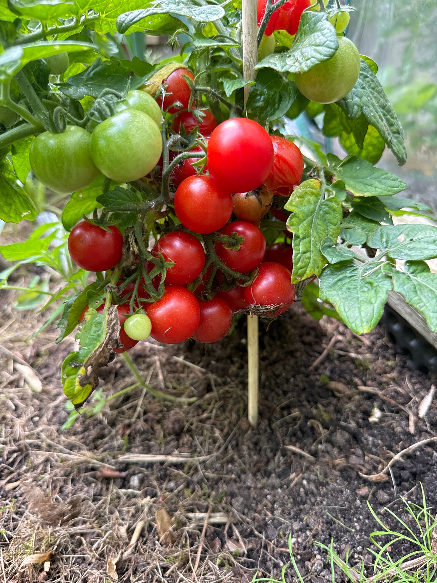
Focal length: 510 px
- Let me know the depth of the green tomato leaf located at (x=375, y=111). (Unit: cm)
- 28.2 centimeters
- Looking at the serrated tomato leaf located at (x=310, y=227), how wide is it? (Unit: cm)
- 2.6 centimeters
- Quick check: width of the cherry tomato cluster located at (x=206, y=231)? (Unit: cm)
- 11.5 centimeters
